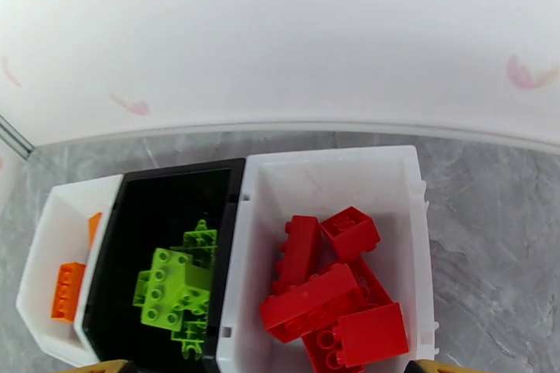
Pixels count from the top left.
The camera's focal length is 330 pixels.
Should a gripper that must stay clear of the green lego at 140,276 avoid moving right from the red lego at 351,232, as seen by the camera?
no
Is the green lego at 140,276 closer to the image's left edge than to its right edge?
yes
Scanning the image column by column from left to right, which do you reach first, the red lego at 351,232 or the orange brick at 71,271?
the orange brick
